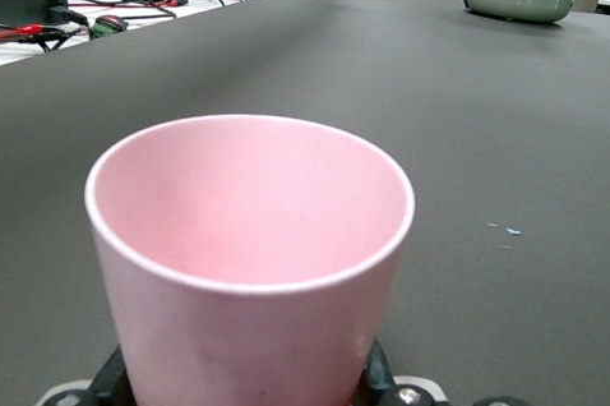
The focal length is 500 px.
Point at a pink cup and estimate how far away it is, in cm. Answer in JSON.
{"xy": [249, 231], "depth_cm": 15.0}
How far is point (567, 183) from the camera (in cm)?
33.2
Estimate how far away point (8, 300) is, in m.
0.184
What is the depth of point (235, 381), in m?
0.095
